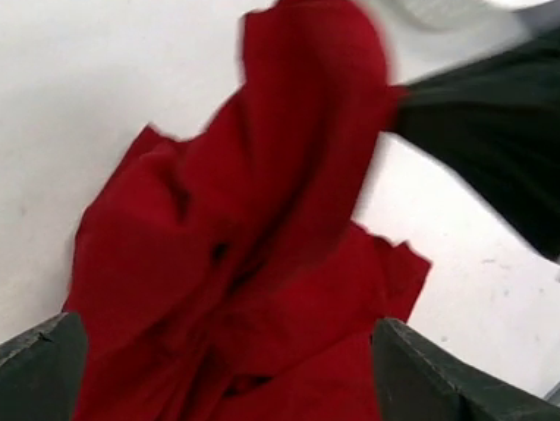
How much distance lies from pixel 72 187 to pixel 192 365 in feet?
0.50

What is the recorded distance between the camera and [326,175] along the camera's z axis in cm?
22.1

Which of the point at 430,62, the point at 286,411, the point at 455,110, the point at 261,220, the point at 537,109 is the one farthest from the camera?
the point at 430,62

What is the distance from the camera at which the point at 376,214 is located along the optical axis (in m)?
0.52

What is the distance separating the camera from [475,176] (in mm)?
200

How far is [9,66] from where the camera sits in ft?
1.32

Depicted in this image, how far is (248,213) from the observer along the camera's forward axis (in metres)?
0.24

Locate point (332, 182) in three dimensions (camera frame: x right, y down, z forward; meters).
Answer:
(0.019, -0.010, 0.221)

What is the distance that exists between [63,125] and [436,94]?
29.8 centimetres

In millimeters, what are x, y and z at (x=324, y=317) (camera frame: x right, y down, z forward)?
(34, 81, 433)

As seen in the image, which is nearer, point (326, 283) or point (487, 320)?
point (326, 283)

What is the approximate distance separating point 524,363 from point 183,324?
40.1 cm

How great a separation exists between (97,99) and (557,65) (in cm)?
34.1

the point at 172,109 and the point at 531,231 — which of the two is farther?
the point at 172,109

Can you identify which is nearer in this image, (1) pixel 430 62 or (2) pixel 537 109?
(2) pixel 537 109

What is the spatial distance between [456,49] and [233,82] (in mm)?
280

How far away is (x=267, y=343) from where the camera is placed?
0.38 metres

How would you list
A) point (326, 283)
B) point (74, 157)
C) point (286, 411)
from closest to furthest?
point (286, 411) → point (74, 157) → point (326, 283)

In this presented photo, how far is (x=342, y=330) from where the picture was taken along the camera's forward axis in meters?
0.44

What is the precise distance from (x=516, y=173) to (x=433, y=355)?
9.4 cm

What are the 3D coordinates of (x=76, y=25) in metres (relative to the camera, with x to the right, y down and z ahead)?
(-0.153, -0.138, 0.436)

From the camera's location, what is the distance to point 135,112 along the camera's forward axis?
1.439 feet

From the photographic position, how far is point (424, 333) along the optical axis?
511 mm
